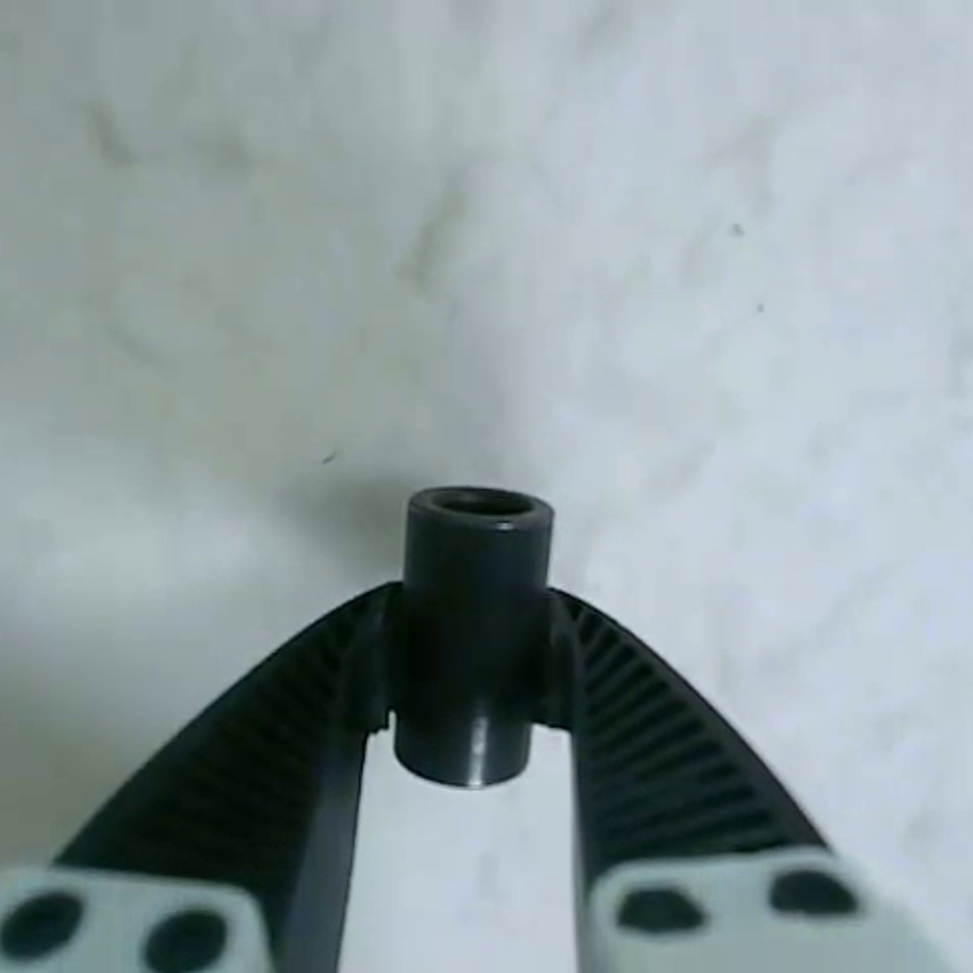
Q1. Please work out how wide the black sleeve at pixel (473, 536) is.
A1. 2.0 cm.

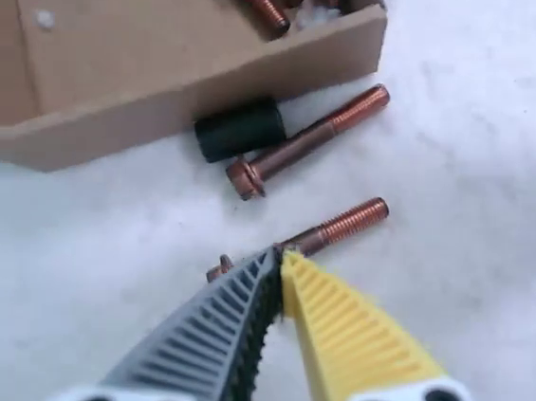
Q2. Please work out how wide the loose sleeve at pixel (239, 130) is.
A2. 2.2 cm.

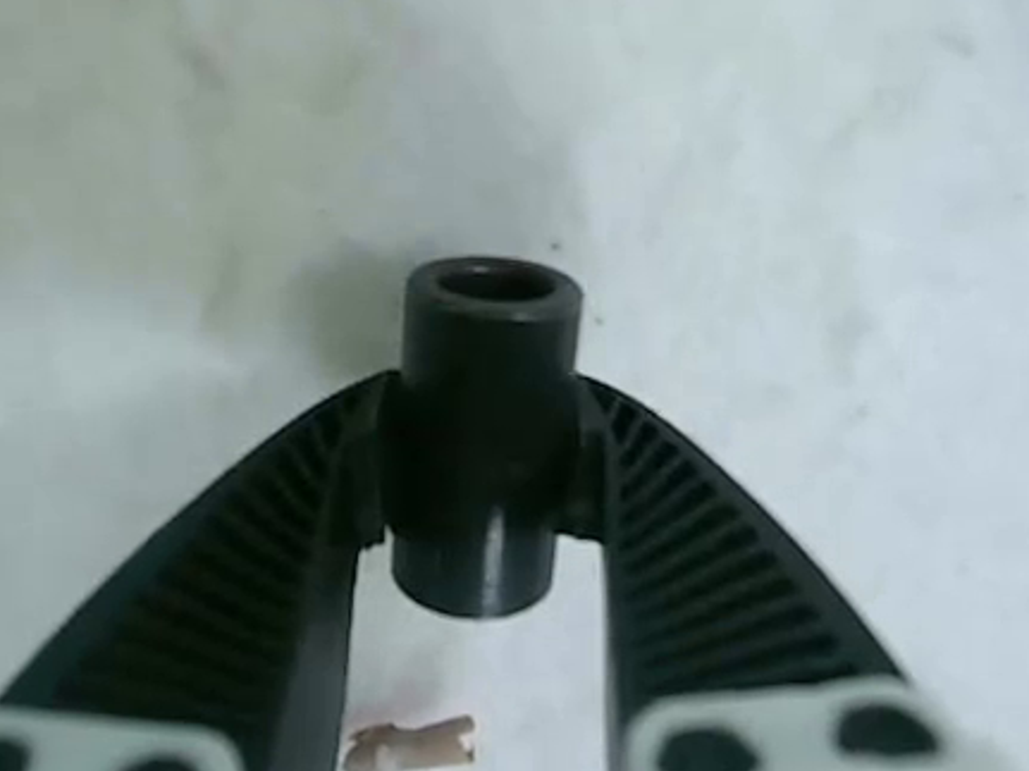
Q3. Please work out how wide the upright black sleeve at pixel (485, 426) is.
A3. 2.4 cm.

